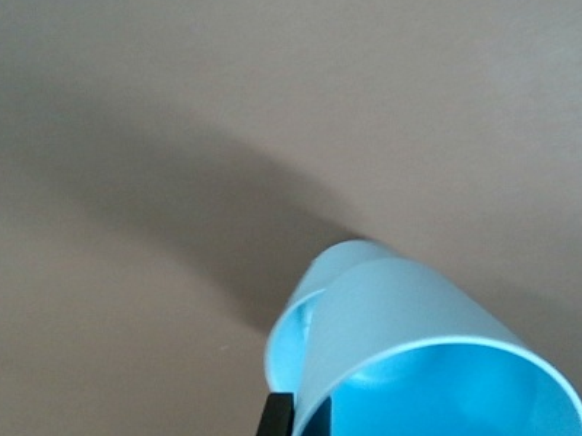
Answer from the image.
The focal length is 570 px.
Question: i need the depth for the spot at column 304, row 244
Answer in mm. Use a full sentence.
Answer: The spot at column 304, row 244 sits 306 millimetres from the camera.

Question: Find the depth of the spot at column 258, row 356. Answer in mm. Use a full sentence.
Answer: The distance from the camera to the spot at column 258, row 356 is 331 millimetres.

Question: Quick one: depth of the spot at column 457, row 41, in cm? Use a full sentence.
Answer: The spot at column 457, row 41 is at a depth of 26.5 centimetres.

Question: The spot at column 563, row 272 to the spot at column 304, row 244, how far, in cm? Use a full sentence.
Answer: Between the spot at column 563, row 272 and the spot at column 304, row 244, the distance is 14.0 centimetres.

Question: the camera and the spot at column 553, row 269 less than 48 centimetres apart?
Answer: Yes

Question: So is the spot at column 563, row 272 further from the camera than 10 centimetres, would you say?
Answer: Yes

